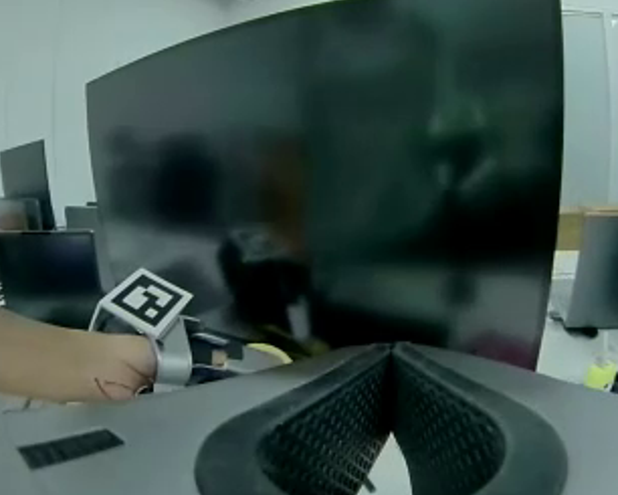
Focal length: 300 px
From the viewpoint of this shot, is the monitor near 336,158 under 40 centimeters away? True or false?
True.
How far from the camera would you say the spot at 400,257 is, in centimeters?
About 24.9 centimeters.
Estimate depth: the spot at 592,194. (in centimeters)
About 188.7 centimeters.
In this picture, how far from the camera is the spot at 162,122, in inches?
About 13.6 inches.
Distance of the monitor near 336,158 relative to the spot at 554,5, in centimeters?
About 21.1 centimeters.
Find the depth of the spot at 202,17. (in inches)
About 103.4 inches.
